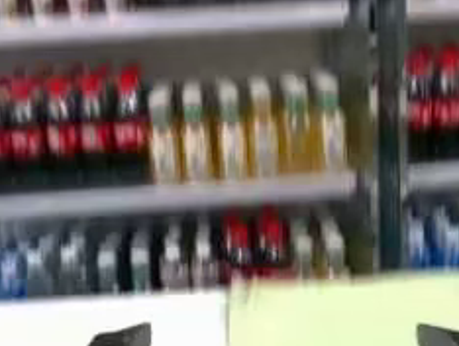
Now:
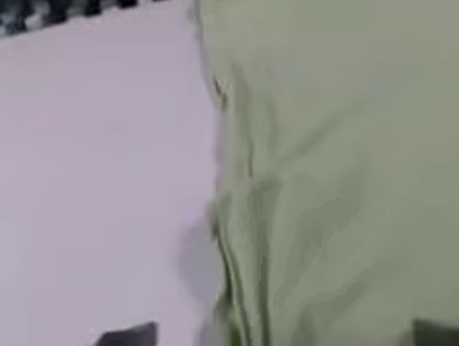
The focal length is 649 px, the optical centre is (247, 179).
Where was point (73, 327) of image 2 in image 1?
out of view
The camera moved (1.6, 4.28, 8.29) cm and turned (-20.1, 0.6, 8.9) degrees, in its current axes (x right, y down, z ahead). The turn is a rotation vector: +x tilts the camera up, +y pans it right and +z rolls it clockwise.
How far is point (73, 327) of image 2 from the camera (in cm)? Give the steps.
In image 1: out of view, so can't triangulate
Depth by eye ≈ 28.6 cm
